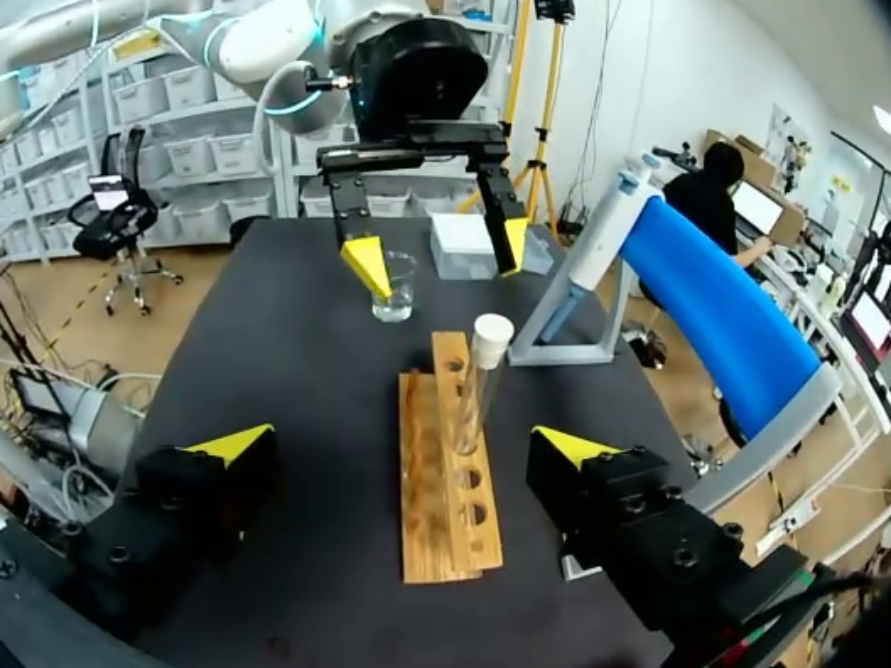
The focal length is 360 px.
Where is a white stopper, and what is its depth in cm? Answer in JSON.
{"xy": [493, 333], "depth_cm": 19.0}
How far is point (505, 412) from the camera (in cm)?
39.6
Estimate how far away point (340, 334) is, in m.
0.49
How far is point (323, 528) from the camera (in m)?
0.28
